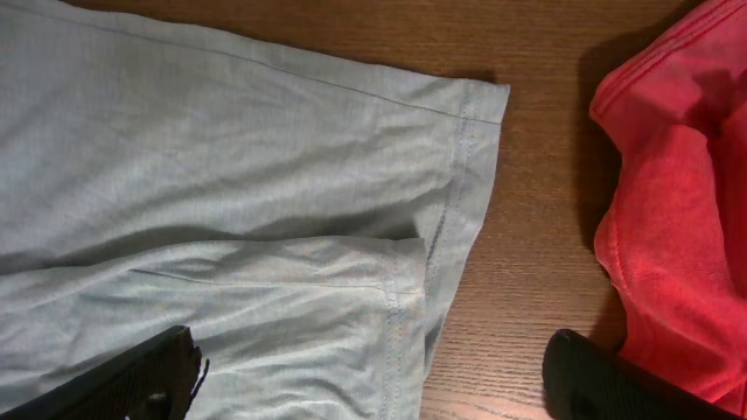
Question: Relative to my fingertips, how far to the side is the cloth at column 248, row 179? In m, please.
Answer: 0.067 left

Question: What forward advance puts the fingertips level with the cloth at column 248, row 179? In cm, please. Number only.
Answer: 12.2

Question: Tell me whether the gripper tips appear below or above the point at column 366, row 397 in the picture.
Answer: above

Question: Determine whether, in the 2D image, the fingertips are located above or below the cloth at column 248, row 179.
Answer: below

